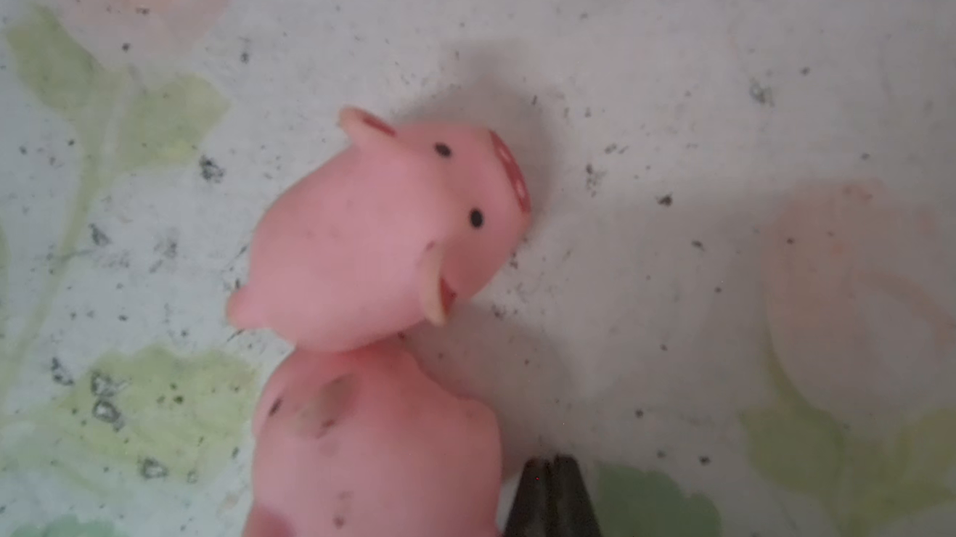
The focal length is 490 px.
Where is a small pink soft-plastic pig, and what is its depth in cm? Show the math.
Pixel: (377, 456)
Edge pixels: (253, 460), (500, 470)
Span in pixels = √((500 − 253)² + (470 − 460)²) = 247 px
Physical span ≈ 4.1 cm
Distance = focal length × physical span / span in pixels = 490 × 4.1 / 247 = 8.1 cm
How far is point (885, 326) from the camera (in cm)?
9.1
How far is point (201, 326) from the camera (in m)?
0.10
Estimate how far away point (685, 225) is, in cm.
9.4
